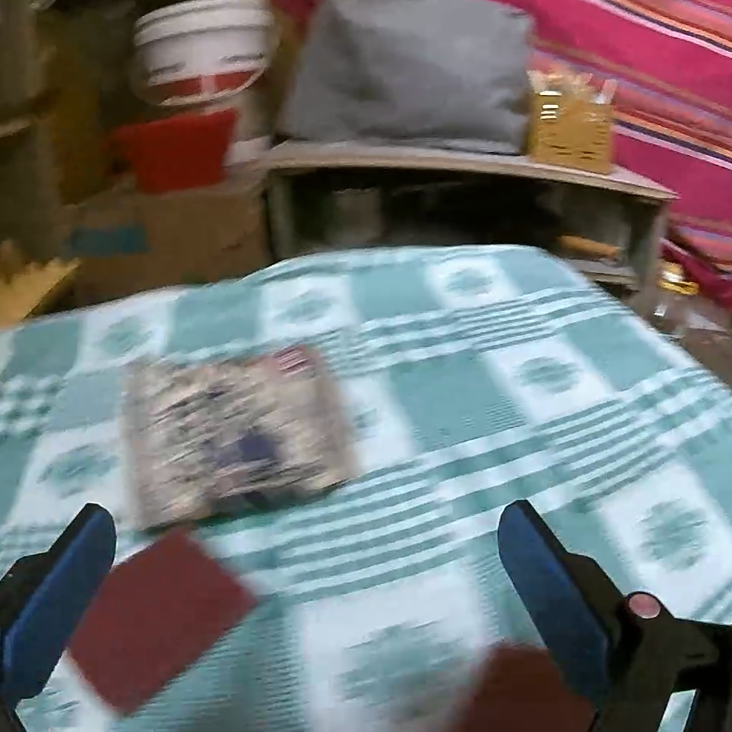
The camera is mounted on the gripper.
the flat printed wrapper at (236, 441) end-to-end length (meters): 0.121
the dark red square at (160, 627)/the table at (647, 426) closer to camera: dark red square
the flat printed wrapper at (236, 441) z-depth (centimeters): 23.0
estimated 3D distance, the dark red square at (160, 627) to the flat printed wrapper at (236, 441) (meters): 0.099
